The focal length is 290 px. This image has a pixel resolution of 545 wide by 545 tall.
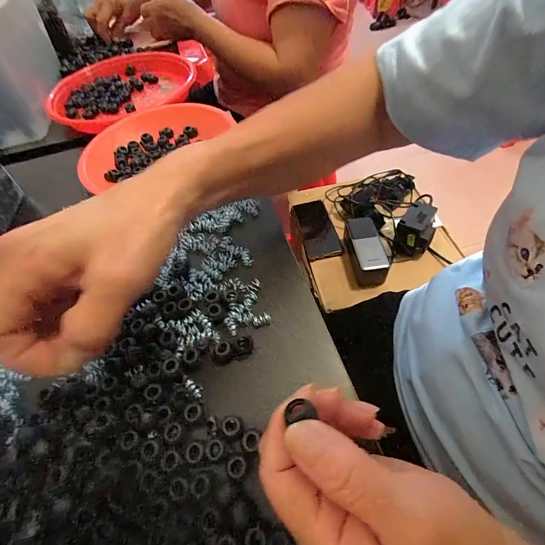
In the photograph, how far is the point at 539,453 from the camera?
212 millimetres

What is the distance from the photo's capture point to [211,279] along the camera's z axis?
10.56 inches

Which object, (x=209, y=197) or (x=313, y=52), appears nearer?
(x=209, y=197)

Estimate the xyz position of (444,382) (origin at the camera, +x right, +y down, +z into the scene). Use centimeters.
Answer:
(17.1, 10.9, 29.2)

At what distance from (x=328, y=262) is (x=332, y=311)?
111 millimetres

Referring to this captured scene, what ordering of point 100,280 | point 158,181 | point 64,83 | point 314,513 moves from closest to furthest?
1. point 314,513
2. point 100,280
3. point 158,181
4. point 64,83

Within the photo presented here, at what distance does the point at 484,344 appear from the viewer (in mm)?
255

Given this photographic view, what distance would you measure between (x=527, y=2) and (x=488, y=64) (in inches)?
1.22

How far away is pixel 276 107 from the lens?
0.228 metres

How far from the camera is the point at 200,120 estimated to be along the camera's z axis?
1.350 ft

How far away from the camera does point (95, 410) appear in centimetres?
20.8

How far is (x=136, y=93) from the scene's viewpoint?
512mm

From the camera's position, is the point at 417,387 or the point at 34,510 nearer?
the point at 34,510

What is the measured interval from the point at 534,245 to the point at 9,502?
0.360 metres

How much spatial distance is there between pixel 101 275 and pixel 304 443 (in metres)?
0.120

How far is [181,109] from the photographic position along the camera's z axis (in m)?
0.416

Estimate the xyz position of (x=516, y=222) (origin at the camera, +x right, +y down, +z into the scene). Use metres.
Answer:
(0.171, -0.035, 0.206)

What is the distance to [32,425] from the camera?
19.7 centimetres

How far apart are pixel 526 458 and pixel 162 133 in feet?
1.689

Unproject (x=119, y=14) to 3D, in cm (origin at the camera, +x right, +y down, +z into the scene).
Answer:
(-35.4, -59.6, 68.0)

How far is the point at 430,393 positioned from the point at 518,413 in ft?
0.263

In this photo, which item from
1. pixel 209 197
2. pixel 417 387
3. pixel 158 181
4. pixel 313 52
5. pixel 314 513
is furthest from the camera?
pixel 313 52

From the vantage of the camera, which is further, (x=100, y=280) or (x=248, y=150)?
(x=248, y=150)
